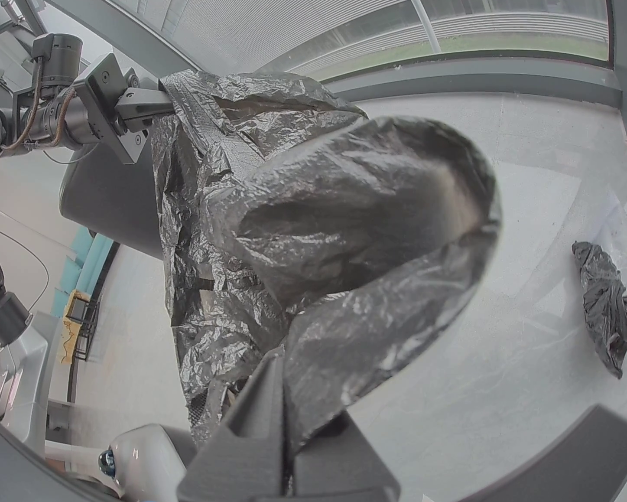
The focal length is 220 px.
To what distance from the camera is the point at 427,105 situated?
41.6cm

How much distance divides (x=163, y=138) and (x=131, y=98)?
6.5cm

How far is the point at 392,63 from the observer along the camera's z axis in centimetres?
46.2

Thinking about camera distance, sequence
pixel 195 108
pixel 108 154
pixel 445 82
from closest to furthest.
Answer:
pixel 195 108 → pixel 108 154 → pixel 445 82

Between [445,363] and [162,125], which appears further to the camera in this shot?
[445,363]

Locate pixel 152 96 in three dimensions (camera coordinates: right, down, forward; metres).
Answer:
(-0.134, -0.130, 0.135)

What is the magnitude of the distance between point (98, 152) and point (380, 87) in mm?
619

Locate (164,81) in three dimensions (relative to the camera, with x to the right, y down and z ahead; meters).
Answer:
(-0.114, -0.131, 0.123)

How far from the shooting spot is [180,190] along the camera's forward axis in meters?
0.14

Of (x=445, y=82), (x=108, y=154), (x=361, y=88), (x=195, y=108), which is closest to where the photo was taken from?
(x=195, y=108)

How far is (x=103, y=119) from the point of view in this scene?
0.425ft

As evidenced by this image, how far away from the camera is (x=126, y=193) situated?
26.6 centimetres

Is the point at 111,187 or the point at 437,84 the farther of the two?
the point at 437,84

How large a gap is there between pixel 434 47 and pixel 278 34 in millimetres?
451

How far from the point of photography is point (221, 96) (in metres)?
0.13

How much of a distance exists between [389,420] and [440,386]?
80 mm

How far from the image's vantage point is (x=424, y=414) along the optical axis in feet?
0.80

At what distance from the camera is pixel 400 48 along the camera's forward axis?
0.41 meters

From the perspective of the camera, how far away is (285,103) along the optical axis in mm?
143

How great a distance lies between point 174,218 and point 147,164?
216 millimetres

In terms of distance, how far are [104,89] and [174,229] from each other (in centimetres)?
15.2

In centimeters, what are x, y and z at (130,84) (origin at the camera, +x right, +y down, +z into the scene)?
(-18.1, -16.7, 14.5)

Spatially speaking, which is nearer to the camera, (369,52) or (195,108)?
(195,108)
